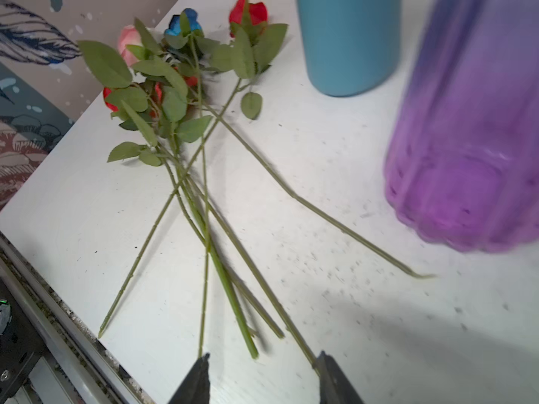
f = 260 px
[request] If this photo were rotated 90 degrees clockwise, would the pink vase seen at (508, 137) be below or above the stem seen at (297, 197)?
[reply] Below
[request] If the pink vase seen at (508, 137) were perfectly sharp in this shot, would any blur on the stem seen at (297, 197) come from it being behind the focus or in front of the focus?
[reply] Behind the focus
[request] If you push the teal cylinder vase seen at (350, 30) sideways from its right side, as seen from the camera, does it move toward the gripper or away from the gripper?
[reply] Toward the gripper
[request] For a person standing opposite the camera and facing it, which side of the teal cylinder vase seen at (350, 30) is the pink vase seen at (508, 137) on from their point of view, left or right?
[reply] Left
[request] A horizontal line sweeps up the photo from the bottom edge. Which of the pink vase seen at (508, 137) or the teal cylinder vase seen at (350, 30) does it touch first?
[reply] The pink vase
